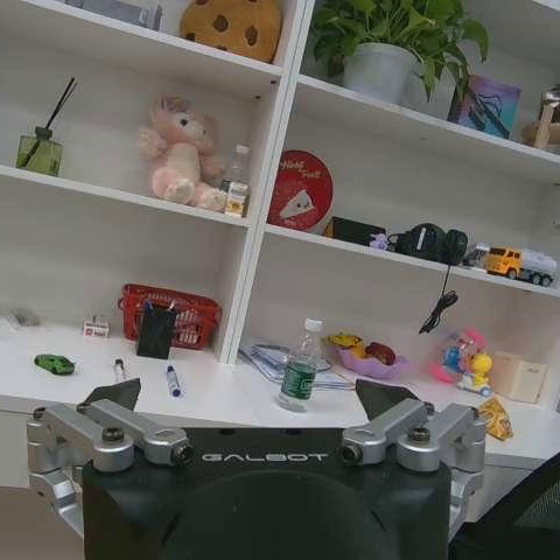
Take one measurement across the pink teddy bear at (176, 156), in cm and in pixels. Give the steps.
Actual size ~ 15.5 cm
Opposite edges: (153, 162), (215, 148)
Apparent size = sqrt((215 - 153)**2 + (162 - 148)**2) = 64 px
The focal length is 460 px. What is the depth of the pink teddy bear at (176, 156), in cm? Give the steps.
Depth = focal length * actual size / apparent size = 460 * 15.5 / 64 = 111.4 cm
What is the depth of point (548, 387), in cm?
124.9
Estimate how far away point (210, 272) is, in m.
1.207
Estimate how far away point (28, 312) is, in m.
1.074
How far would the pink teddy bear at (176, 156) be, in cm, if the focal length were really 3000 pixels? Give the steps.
Depth = focal length * actual size / apparent size = 3000 * 15.5 / 64 = 726.6 cm
